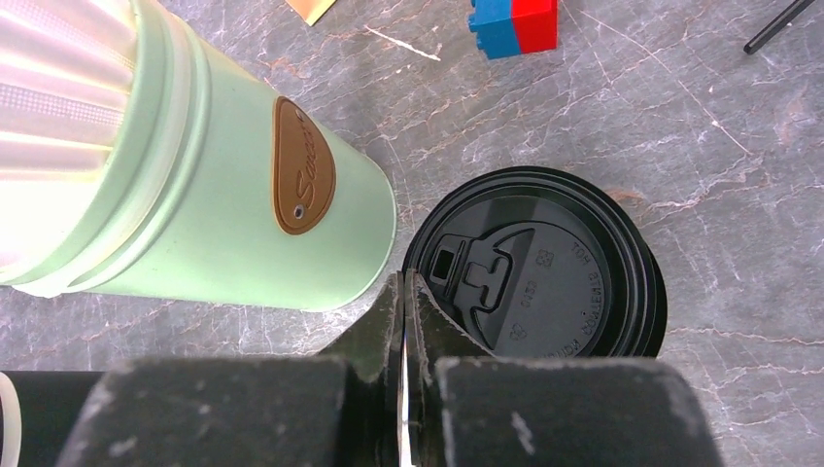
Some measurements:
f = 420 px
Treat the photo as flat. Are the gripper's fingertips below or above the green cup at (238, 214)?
In the photo, the gripper's fingertips are below the green cup at (238, 214).
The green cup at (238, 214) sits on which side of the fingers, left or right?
To grasp the green cup at (238, 214), the jaws have to slide left.
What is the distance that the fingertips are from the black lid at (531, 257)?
Measured from the fingertips, the black lid at (531, 257) is 5.0 centimetres away.
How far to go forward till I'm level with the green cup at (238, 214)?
The along-axis distance from the fingertips to the green cup at (238, 214) works out to 1.6 centimetres.
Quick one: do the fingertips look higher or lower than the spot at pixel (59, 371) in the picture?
The fingertips are higher in the picture.
